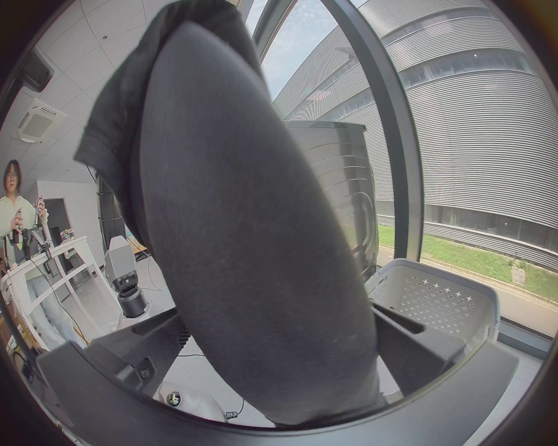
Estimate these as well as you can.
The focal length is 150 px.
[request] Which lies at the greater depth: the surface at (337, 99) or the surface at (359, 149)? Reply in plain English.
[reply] The surface at (337, 99) sits farther back.
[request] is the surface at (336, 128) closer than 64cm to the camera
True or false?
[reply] true
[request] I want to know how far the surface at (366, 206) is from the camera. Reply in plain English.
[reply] I'd say 57.2cm.
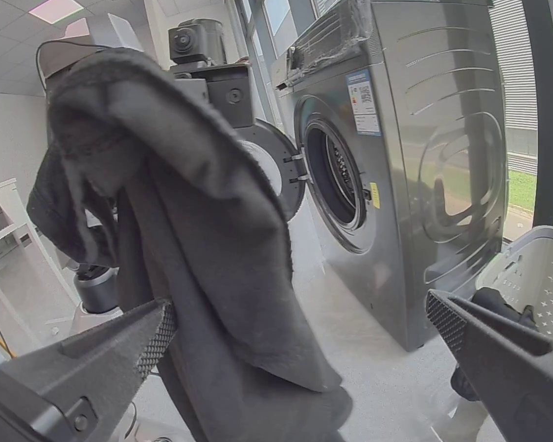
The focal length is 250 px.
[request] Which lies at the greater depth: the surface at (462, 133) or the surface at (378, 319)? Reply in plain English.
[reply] The surface at (378, 319) sits farther back.
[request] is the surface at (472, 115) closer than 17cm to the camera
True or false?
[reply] false
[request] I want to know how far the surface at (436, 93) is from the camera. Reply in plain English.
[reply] I'd say 37.6cm.
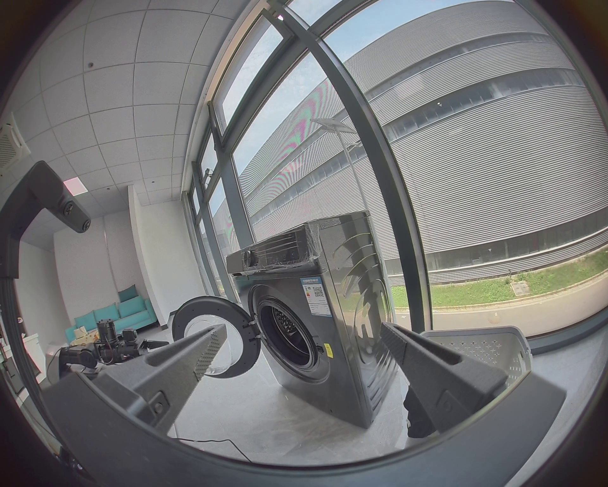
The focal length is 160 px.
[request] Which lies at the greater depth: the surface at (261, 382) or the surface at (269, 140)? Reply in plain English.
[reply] The surface at (269, 140) sits farther back.
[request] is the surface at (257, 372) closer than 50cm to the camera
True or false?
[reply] false
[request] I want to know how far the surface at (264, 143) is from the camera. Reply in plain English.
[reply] I'd say 134.8cm.
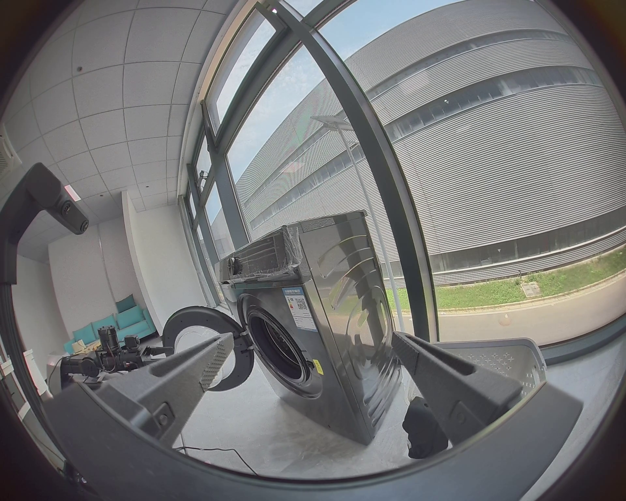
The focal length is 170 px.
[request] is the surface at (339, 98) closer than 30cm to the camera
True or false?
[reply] false
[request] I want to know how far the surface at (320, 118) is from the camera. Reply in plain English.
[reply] I'd say 81.7cm.
